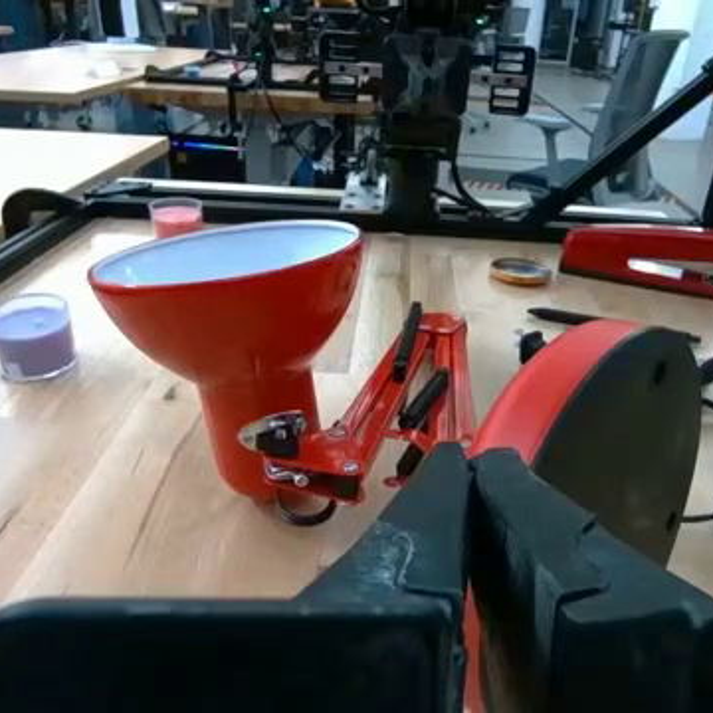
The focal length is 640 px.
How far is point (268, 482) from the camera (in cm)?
30.4
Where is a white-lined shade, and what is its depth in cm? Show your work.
Location: (252, 248)
Endpoints: (93, 272), (360, 234)
Apparent size = √((360 − 93)² + (272 − 234)²) = 270 px
True size ≈ 11.4 cm
Distance from the camera = focal length × true size ÷ apparent size = 640 × 11.4 ÷ 270 = 27.0 cm
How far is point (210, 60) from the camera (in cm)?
251.8
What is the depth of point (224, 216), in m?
0.744
